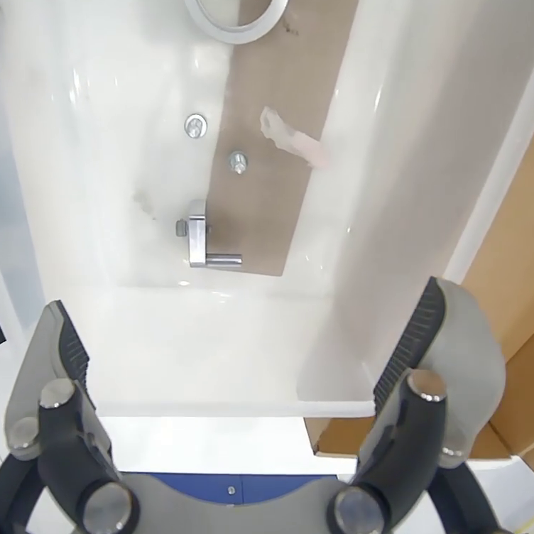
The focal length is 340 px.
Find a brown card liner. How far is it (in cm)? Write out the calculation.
Location: (289, 86)
Opposite edges: (228, 74), (330, 102)
Apparent span = √((330 − 228)² + (102 − 74)²) = 106 px
Real span ≈ 5.8 cm
Distance from the camera = focal length × real span ÷ apparent span = 340 × 5.8 ÷ 106 = 18.6 cm
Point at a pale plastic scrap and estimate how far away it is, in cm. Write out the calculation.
Location: (292, 138)
Opposite edges: (260, 118), (326, 163)
Apparent span = √((326 − 260)² + (163 − 118)²) = 80 px
Real span ≈ 4.9 cm
Distance from the camera = focal length × real span ÷ apparent span = 340 × 4.9 ÷ 80 = 20.8 cm
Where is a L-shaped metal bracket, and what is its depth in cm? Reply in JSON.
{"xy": [199, 245], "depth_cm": 21.5}
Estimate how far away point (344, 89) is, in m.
0.186
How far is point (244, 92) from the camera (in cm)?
18.4
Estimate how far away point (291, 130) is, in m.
0.197
